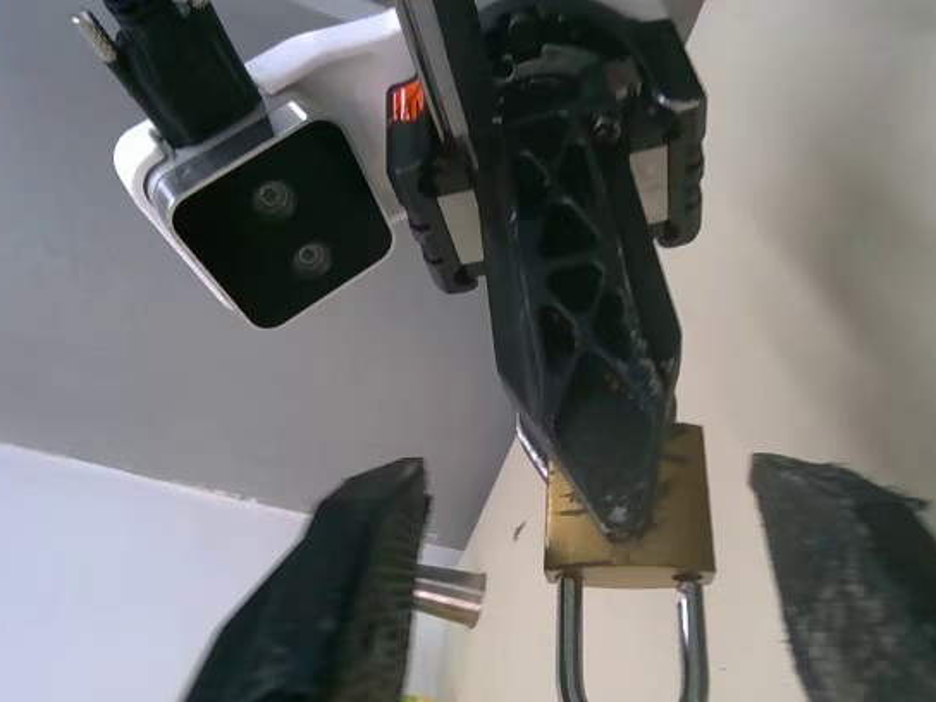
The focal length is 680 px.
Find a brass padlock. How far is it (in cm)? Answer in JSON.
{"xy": [668, 554], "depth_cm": 10.2}
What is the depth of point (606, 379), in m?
0.093
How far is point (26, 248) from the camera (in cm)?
59.4
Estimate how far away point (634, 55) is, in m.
0.123
